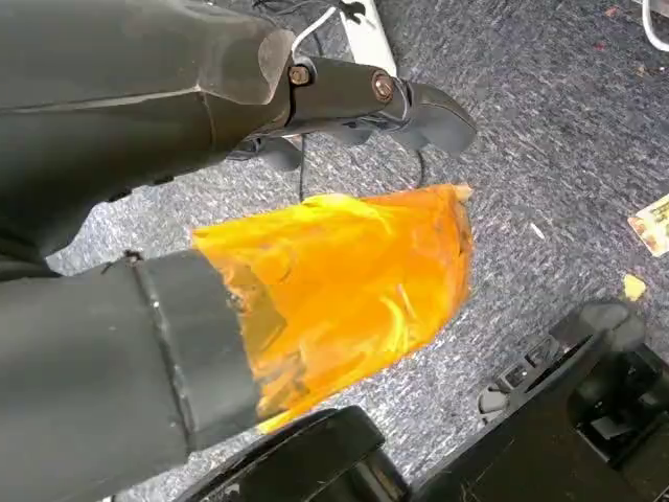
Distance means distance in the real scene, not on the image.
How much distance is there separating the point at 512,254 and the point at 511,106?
20.3 centimetres

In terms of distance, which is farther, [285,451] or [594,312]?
[594,312]

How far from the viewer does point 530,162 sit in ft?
1.913

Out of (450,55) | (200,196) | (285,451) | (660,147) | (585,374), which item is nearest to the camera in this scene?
(285,451)

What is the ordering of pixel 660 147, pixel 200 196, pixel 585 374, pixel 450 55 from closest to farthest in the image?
1. pixel 585 374
2. pixel 660 147
3. pixel 450 55
4. pixel 200 196

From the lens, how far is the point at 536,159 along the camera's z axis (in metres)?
0.578

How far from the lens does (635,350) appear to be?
0.629ft

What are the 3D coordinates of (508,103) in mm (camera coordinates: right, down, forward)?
(238, -203, 600)

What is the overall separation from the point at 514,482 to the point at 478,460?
0.53 inches

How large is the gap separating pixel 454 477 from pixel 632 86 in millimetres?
564

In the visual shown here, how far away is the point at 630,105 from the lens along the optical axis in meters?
0.515

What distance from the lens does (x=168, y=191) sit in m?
0.981

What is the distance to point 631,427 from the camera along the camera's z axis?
0.601 ft

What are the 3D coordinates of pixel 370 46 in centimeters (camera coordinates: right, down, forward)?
(5.8, -32.5, 70.9)

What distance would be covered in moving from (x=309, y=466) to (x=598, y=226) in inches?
20.97

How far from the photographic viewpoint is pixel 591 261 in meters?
0.541

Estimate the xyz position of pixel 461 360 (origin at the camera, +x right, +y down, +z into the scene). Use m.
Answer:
(0.185, 0.159, 0.642)

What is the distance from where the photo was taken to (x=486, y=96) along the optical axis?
24.31 inches

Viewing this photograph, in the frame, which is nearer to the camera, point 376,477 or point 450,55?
point 376,477

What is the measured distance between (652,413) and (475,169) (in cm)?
49.3

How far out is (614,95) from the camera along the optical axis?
526mm

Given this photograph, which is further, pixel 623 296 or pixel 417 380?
pixel 417 380

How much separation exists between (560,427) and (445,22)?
2.118ft
